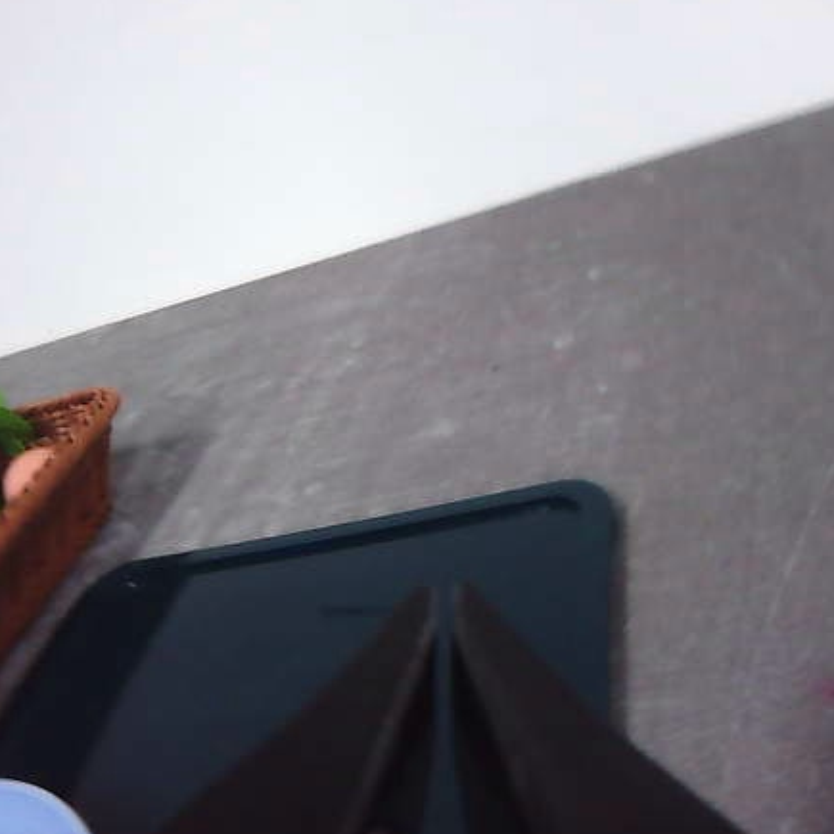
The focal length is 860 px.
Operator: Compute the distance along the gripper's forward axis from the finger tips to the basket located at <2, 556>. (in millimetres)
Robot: 244 millimeters
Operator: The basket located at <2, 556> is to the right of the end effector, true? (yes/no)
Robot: no
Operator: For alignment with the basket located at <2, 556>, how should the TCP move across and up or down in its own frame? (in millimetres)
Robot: left: 202 millimeters / down: 141 millimeters
